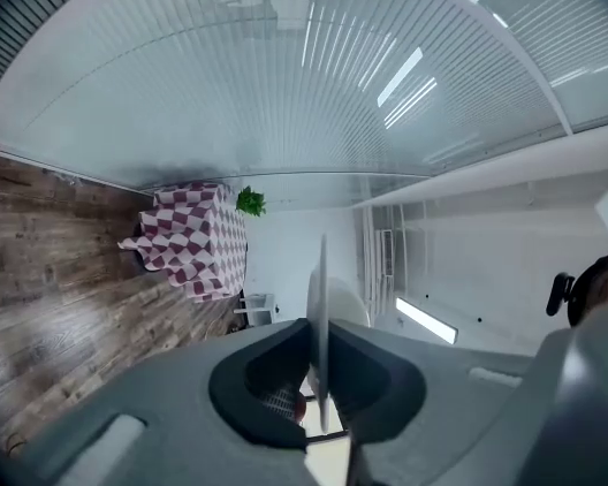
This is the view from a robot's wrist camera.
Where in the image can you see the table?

(188, 236)

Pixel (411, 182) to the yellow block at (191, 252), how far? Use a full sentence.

The camera can't see the yellow block from here.

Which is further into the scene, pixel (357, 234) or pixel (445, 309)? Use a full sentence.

Out of pixel (357, 234) and pixel (445, 309), the one further from the camera is pixel (357, 234).

